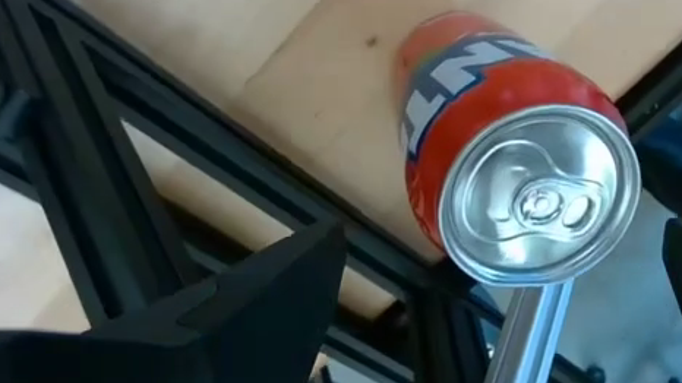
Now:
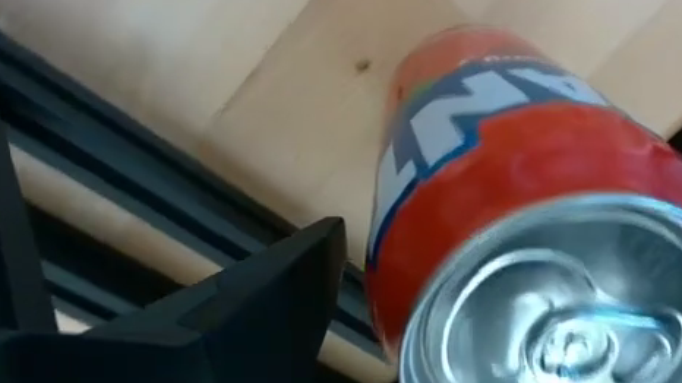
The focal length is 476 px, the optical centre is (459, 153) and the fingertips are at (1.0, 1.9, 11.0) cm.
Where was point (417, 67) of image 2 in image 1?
[427, 39]
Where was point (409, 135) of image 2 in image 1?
[431, 81]
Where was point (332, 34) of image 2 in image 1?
[348, 15]
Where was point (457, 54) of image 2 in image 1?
[458, 30]
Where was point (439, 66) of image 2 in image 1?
[446, 38]
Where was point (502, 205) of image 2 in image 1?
[499, 112]
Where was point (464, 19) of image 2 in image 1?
[454, 7]
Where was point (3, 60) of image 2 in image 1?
[87, 31]
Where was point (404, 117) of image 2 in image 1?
[424, 72]
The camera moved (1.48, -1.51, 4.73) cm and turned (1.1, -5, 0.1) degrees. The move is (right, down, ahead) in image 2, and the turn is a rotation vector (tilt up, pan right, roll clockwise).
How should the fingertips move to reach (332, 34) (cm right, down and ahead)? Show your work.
Same point in image 1: (348, 15)
Lens distortion: small
With the camera's turn undone = (348, 15) rotated by (-1.1, 5, -0.1) degrees = (391, 27)
Disparity in x = 391 - 332 = 59 px
Pixels from centre = 391 - 459 = -68 px
Depth = (focal length * move right - pixels from centre * move ahead) / disparity = (476 * 1.48 - (-68) * 4.73) / 59 = (704.48 - (-321.64)) / 59 = 1026.12 / 59 = 17.4 cm
Right of the camera = (x - centre x) * depth / focal length = (332 - 459) * 17.4 / 476 = -4.6 cm
Down from the camera = (y - centre y) * depth / focal length = (34 - 153) * 17.4 / 476 = -4.3 cm
Offset = (right, down, depth) - fingertips = (-4.6, -4.3, 17.4) - (1.0, 1.9, 11.0) = (-5.6, -6.2, 6.4) cm
If I closed now, would that point be between the fingertips? no
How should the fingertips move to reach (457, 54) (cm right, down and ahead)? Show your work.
Same point in image 1: (458, 30)
Lens distortion: small
With the camera's turn undone = (458, 30) rotated by (-1.1, 5, -0.1) degrees = (499, 39)
Disparity in x = 499 - 457 = 42 px
Pixels from centre = 499 - 459 = 40 px
Depth = (focal length * move right - pixels from centre * move ahead) / disparity = (476 * 1.48 - 40 * 4.73) / 42 = (704.48 - 189.2) / 42 = 515.28 / 42 = 12.3 cm
Right of the camera = (x - centre x) * depth / focal length = (457 - 459) * 12.3 / 476 = -0.1 cm
Down from the camera = (y - centre y) * depth / focal length = (54 - 153) * 12.3 / 476 = -2.6 cm
Offset = (right, down, depth) - fingertips = (-0.1, -2.6, 12.3) - (1.0, 1.9, 11.0) = (-1.1, -4.5, 1.3) cm
If I closed now, would that point be between the fingertips? no
